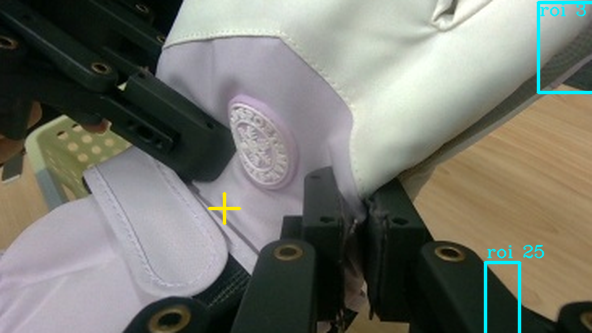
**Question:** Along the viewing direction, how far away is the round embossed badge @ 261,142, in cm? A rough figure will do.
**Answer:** Approx. 11 cm.

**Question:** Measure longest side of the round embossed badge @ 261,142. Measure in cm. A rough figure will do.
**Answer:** Approx. 3 cm.

